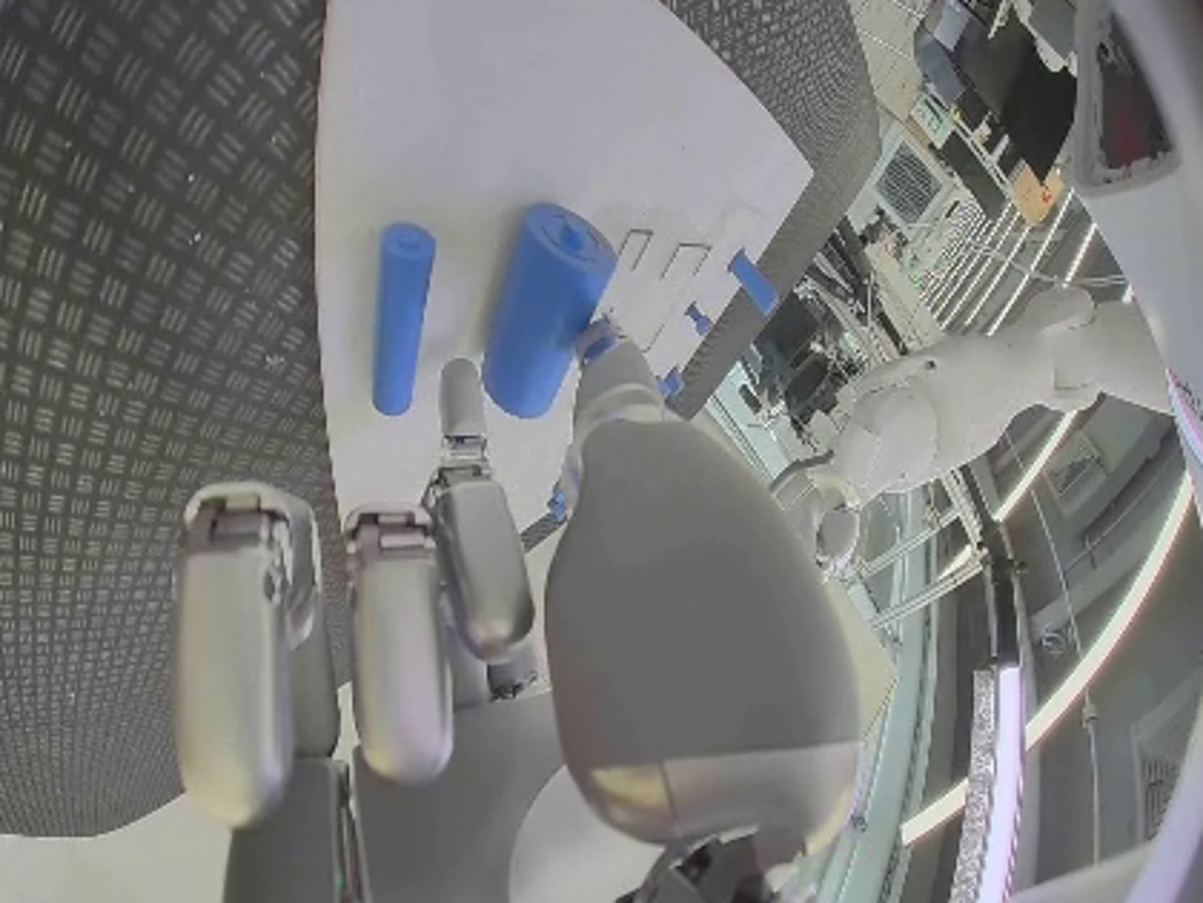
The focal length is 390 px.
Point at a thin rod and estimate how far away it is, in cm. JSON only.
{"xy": [399, 316], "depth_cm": 9.5}
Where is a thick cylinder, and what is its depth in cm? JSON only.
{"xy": [542, 305], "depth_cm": 12.0}
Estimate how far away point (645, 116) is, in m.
0.119
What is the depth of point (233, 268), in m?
0.070
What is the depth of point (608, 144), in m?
0.120
